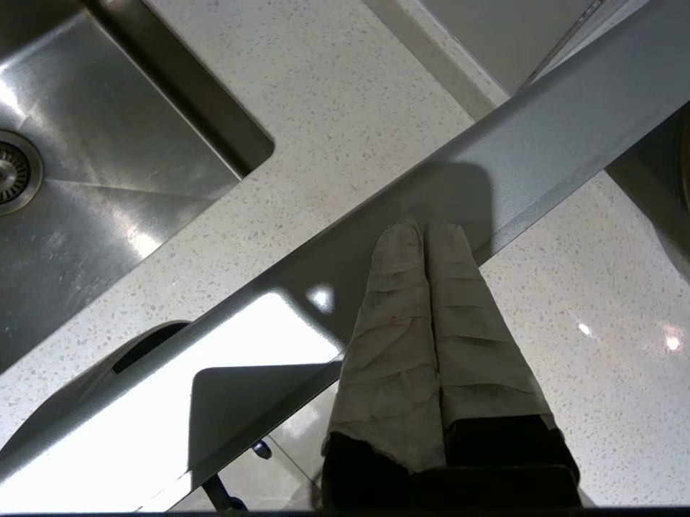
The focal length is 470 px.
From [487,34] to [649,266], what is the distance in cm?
26.0

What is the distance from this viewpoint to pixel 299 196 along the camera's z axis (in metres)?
0.42

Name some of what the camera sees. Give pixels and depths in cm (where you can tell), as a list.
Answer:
- steel sink (22, 180): 44.6 cm
- open door (418, 194)

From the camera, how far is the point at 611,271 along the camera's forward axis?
41.7cm

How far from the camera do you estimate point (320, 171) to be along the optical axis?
42.7 centimetres

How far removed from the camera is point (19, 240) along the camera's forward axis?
438 millimetres

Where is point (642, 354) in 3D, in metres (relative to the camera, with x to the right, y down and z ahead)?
(0.274, 0.089, 0.409)

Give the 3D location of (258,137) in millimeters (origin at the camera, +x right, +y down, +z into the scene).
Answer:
(-79, -112, 440)

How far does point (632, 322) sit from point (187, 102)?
46.6 cm

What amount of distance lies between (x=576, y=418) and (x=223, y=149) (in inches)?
15.98

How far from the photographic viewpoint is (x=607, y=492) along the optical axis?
1.273 ft

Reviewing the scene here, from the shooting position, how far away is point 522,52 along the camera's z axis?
34.3 cm

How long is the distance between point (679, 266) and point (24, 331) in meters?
0.60

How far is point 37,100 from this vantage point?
0.46 metres

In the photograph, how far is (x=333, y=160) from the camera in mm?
429
